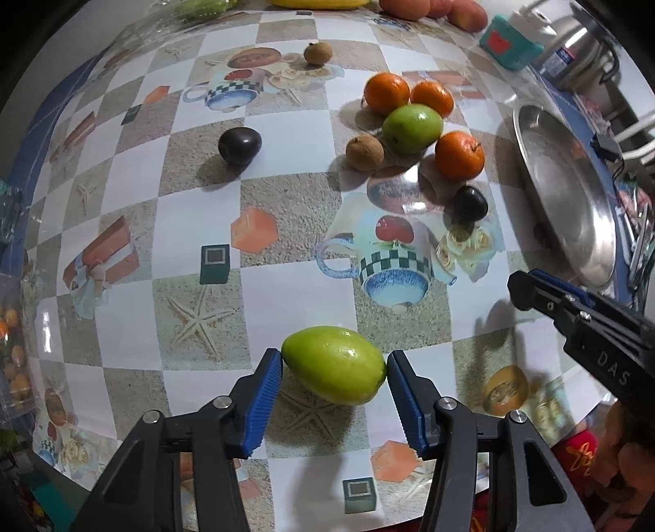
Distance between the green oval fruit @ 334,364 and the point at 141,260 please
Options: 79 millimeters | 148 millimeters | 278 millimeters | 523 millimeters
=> 148 millimeters
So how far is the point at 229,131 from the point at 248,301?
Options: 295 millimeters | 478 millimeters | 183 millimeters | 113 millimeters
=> 113 millimeters
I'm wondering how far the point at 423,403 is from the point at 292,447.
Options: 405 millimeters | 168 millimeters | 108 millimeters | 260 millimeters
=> 108 millimeters
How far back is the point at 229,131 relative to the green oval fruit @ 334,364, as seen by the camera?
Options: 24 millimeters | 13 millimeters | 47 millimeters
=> 24 millimeters
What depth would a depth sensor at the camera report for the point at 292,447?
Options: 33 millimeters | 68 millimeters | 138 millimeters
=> 138 millimeters
